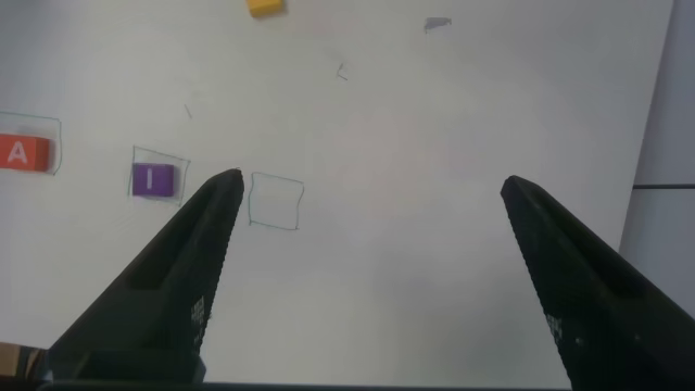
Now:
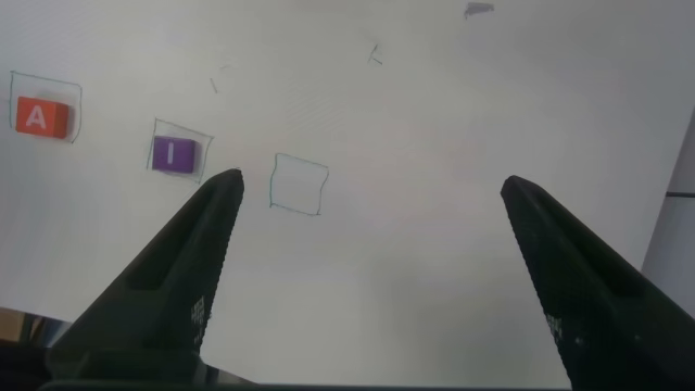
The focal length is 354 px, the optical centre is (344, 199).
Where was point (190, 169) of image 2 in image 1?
[170, 193]
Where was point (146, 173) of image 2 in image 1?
[126, 199]
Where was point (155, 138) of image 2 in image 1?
[134, 165]
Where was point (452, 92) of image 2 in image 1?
[418, 103]
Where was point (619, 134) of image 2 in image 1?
[582, 132]
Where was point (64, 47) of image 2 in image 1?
[42, 84]
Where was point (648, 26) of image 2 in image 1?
[599, 29]
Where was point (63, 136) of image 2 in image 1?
[45, 169]
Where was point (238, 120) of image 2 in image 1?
[213, 142]
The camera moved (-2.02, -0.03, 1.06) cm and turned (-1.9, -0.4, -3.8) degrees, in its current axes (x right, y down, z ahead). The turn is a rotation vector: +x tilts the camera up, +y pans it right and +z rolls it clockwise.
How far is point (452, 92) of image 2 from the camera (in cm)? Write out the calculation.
In image 1: (418, 103)
Lens distortion: small
With the camera's turn undone = (418, 103) rotated by (1.9, 0.4, 3.8) degrees = (428, 95)
Disparity in x = 428 − 452 = -24 px
Pixels from centre = 428 − 344 = 84 px
Depth = (focal length × move right − pixels from centre × move ahead) ÷ disparity = (354 × (-2.02) − 84 × 1.06) ÷ (-24) = (-715.08 − 89.04) ÷ (-24) = -804.12 ÷ (-24) = 33.5 cm
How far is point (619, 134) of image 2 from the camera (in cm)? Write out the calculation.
In image 1: (582, 132)
Lens distortion: small
With the camera's turn undone = (582, 132) rotated by (1.9, 0.4, 3.8) degrees = (591, 136)
Disparity in x = 591 − 619 = -28 px
Pixels from centre = 591 − 344 = 247 px
Depth = (focal length × move right − pixels from centre × move ahead) ÷ disparity = (354 × (-2.02) − 247 × 1.06) ÷ (-28) = (-715.08 − 261.82) ÷ (-28) = -976.9 ÷ (-28) = 34.9 cm
